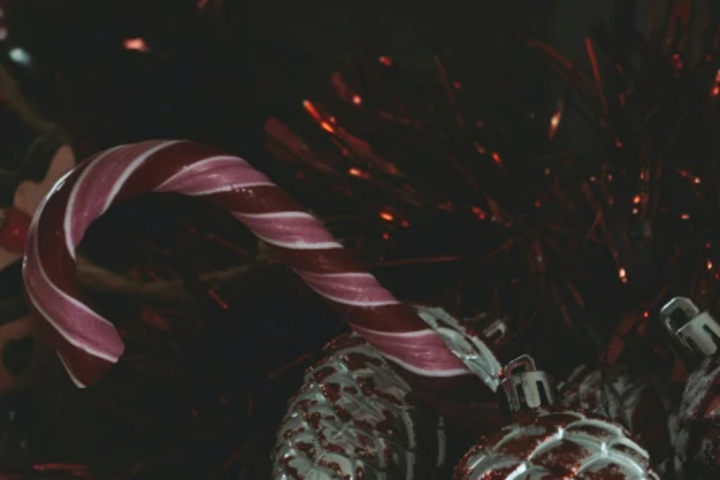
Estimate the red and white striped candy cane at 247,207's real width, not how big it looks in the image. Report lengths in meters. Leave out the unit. 0.064
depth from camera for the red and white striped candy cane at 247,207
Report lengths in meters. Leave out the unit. 0.410
